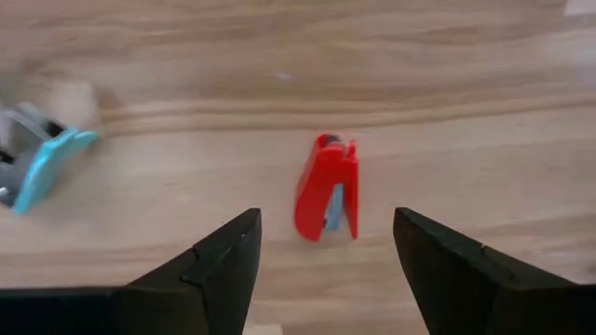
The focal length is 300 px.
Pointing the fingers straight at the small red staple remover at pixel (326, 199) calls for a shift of 1 mm to the left and 0 mm up.
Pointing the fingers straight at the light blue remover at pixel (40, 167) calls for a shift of 103 mm to the left and 19 mm up.
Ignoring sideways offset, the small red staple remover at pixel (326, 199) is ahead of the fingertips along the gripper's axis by 14 mm.
